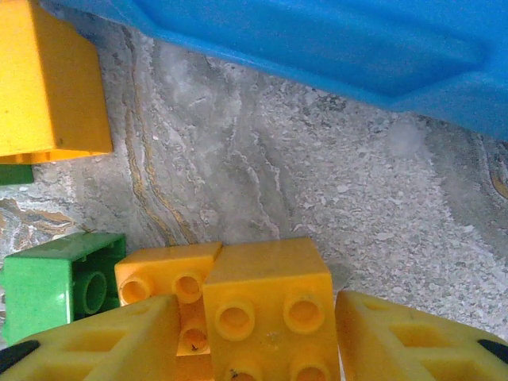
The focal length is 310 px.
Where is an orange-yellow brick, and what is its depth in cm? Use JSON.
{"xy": [268, 290], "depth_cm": 7.6}
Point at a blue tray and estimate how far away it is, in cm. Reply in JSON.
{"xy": [429, 57], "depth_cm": 5.6}
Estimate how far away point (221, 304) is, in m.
0.076
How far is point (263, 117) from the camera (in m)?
0.109
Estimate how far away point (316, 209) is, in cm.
11.1
